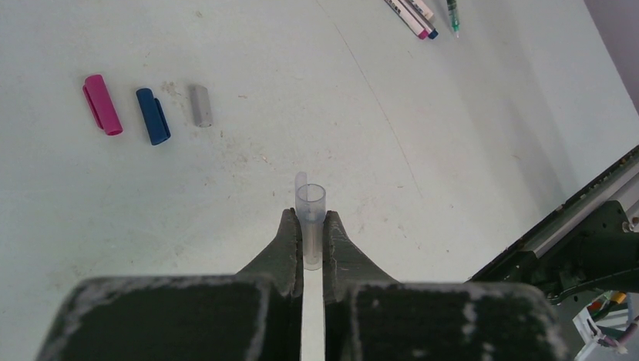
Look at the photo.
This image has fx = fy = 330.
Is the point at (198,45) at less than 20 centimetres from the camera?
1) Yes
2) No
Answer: 2)
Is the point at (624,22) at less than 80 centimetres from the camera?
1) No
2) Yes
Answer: 2)
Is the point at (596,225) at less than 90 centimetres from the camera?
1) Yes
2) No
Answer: 1)
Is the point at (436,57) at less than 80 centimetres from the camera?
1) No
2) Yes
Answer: 2)
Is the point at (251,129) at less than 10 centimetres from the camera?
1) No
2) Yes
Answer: 1)
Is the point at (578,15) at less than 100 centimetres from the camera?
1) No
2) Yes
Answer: 2)
